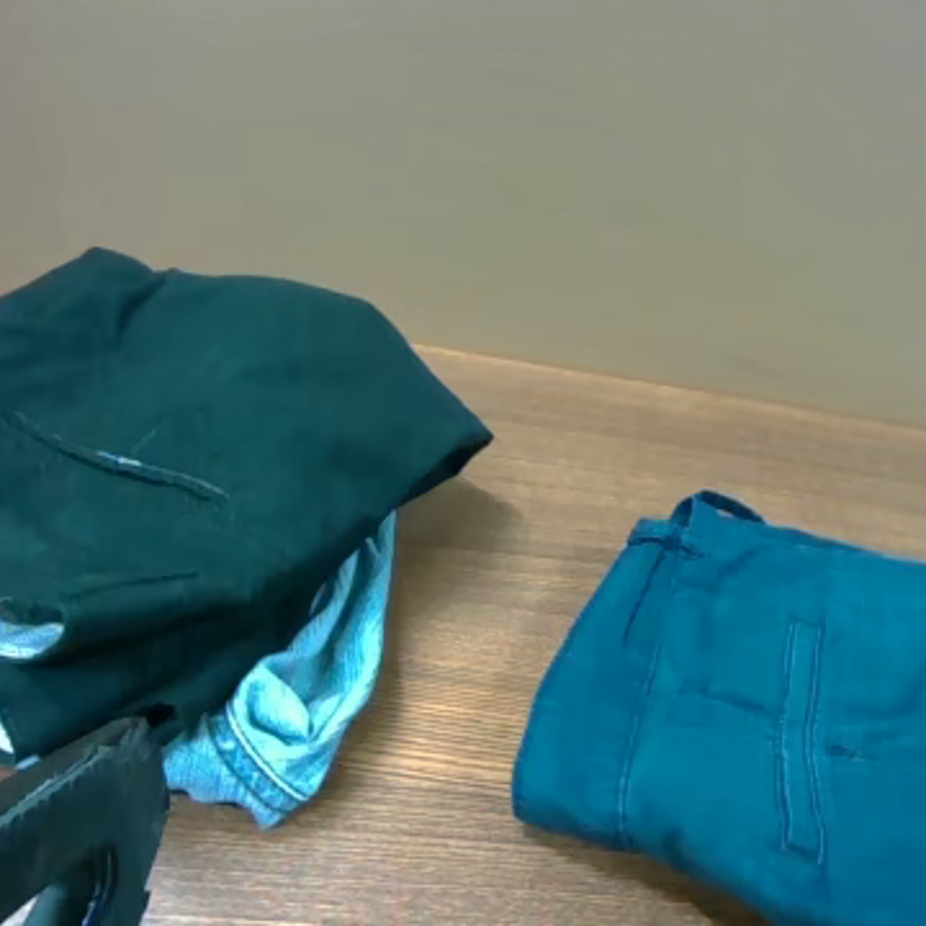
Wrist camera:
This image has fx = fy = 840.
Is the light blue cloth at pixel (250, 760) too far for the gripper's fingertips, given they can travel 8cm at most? Yep
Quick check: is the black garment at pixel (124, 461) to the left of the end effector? Yep
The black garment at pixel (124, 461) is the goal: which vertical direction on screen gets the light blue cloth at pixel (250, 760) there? Up
